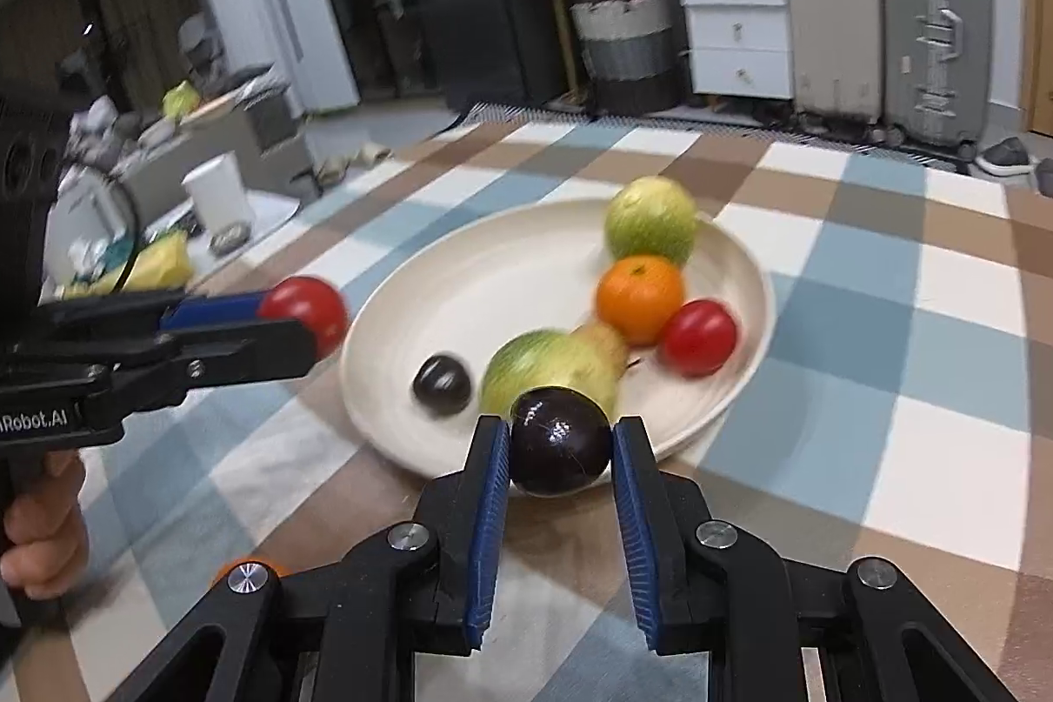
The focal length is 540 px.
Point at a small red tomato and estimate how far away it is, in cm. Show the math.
Position in the image: (699, 337)
Edges: (670, 370), (728, 309)
Size in the image = √((728 − 670)² + (370 − 309)²) = 84 px
Actual size ≈ 3.4 cm
Distance = focal length × actual size / size in the image = 540 × 3.4 / 84 = 21.9 cm
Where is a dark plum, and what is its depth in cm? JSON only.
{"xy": [558, 443], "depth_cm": 11.6}
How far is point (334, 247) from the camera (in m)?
0.400
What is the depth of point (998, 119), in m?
1.379
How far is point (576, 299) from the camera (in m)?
0.276
